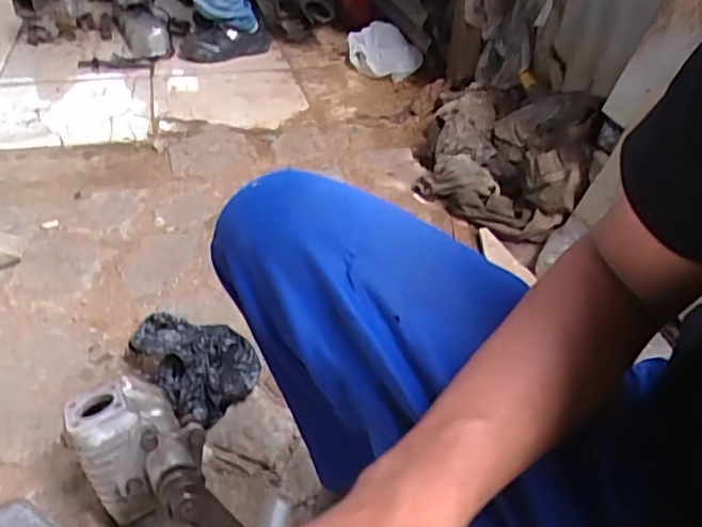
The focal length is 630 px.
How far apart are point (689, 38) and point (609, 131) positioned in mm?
268

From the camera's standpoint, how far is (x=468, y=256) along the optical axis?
0.45 m

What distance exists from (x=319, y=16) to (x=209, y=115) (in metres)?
0.53

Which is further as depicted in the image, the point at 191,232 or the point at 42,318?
the point at 191,232

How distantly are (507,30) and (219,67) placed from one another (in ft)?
2.70

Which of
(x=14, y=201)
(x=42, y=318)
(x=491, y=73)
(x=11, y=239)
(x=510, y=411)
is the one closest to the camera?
(x=510, y=411)

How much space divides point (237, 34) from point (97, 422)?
4.812ft

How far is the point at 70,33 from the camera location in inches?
74.39

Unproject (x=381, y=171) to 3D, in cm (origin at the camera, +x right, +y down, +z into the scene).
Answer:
(6.4, -19.4, 132.5)

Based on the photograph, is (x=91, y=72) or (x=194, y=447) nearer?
(x=194, y=447)

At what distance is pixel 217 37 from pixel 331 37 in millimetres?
361

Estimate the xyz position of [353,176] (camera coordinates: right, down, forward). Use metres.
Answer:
(0.006, -0.181, 1.306)

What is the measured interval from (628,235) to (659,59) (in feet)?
2.16

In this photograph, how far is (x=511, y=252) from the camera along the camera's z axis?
43.80 inches

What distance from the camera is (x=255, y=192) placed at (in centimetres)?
42.9

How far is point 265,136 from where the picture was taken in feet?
4.92

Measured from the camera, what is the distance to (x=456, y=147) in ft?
4.14

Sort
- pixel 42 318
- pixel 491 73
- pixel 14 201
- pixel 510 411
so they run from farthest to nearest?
pixel 491 73
pixel 14 201
pixel 42 318
pixel 510 411

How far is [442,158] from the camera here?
3.992ft

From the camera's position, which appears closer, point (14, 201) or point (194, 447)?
point (194, 447)

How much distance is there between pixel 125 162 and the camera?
52.81 inches

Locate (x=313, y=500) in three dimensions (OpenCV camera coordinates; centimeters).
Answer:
(-4.5, 28.0, 74.2)

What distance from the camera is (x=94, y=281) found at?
1039mm
